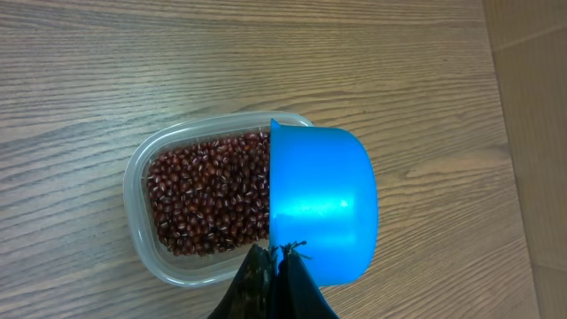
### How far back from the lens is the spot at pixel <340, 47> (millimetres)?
354 mm

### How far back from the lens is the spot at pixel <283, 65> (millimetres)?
319 mm

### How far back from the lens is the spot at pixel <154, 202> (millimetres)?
217 mm

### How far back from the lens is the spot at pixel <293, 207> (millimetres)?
104 mm

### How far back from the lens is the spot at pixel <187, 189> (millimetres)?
223 mm

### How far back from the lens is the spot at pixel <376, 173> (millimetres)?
366 mm

